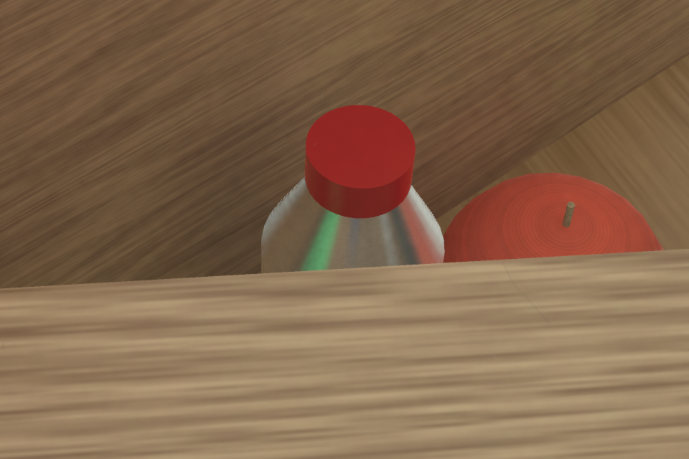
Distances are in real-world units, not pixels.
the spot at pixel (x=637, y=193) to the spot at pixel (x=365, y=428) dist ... 40.1 cm
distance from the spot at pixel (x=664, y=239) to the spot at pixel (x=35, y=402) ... 40.5 cm
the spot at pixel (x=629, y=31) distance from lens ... 58.7 cm
